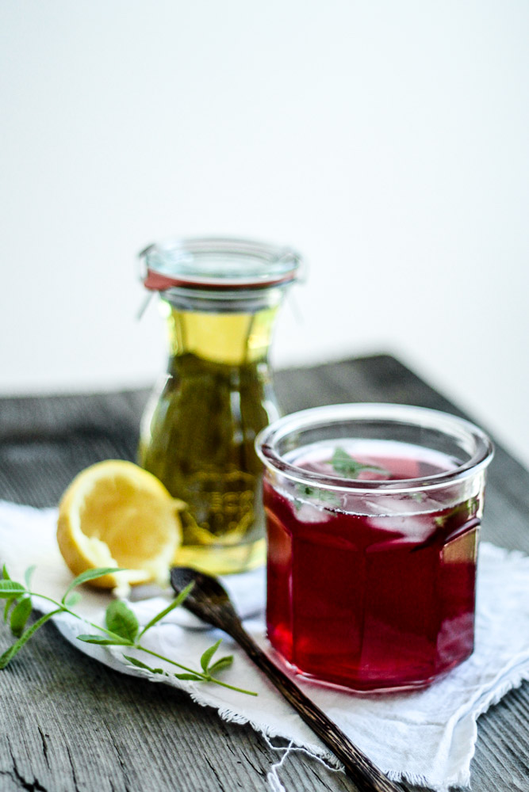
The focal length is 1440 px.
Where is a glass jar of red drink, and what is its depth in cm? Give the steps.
Pixel: (373, 542)
Endpoints: (370, 689), (373, 404)
Apparent size = sqrt((373 - 370)^2 + (689 - 404)^2) = 285 px
Real size: about 10.5 cm
Distance = focal length * real size / apparent size = 1440 * 10.5 / 285 = 53.1 cm
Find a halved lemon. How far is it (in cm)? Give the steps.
Pixel: (119, 524)
Endpoints: (73, 481), (168, 569)
Apparent size = sqrt((168 - 73)^2 + (569 - 481)^2) = 129 px
Real size: about 5.4 cm
Distance = focal length * real size / apparent size = 1440 * 5.4 / 129 = 60.3 cm
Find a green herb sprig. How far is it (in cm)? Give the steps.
Pixel: (352, 465)
Endpoints: (329, 459), (389, 475)
Apparent size = sqrt((389 - 329)^2 + (475 - 459)^2) = 62 px
Real size: about 2.4 cm
Distance = focal length * real size / apparent size = 1440 * 2.4 / 62 = 55.7 cm
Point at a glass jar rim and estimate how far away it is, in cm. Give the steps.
Pixel: (374, 414)
Endpoints: (255, 443), (493, 447)
Apparent size = sqrt((493 - 255)^2 + (447 - 443)^2) = 238 px
Real size: about 9.3 cm
Distance = focal length * real size / apparent size = 1440 * 9.3 / 238 = 56.3 cm
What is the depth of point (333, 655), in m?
0.530
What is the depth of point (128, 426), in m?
0.774
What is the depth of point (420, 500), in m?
0.524
